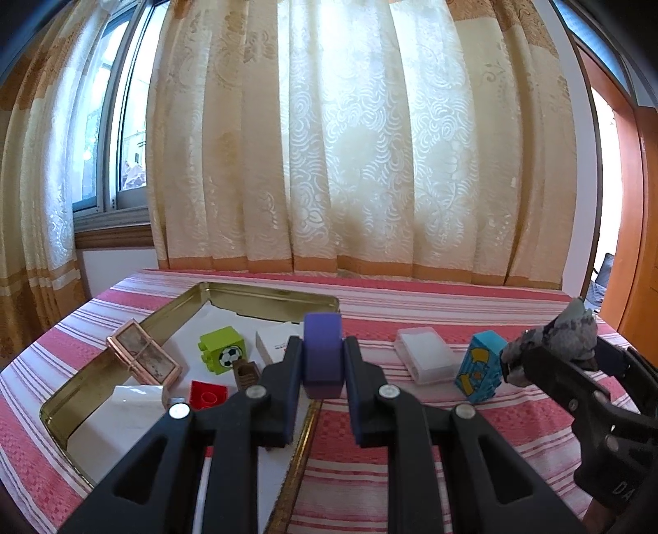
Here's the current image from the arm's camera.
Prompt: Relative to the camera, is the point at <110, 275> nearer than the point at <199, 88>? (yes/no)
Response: No.

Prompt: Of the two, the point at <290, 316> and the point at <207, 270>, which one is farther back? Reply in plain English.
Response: That's the point at <207, 270>.

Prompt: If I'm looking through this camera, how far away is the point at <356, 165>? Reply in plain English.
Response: Maybe 17.3 in.

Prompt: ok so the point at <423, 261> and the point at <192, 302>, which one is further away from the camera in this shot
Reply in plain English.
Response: Farther: the point at <423, 261>

